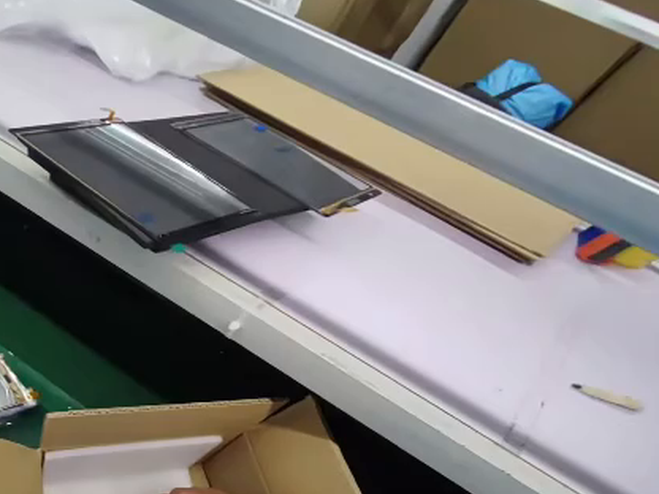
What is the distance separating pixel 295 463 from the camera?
48.7 centimetres

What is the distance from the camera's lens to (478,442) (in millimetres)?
400

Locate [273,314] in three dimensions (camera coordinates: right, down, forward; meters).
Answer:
(-0.045, 0.074, 0.428)

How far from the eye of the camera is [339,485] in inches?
17.74

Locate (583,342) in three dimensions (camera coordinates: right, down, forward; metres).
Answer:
(0.262, 0.142, 0.613)

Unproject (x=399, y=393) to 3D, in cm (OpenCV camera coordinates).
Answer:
(6.0, 15.6, 41.2)

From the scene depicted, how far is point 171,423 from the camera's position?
0.47 m

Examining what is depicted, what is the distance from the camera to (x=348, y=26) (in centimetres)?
135.1

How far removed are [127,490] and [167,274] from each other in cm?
48.3

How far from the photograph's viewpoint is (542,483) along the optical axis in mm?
392

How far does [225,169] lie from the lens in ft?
1.66

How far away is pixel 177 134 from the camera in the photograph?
0.53m

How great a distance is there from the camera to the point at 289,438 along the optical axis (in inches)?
20.28
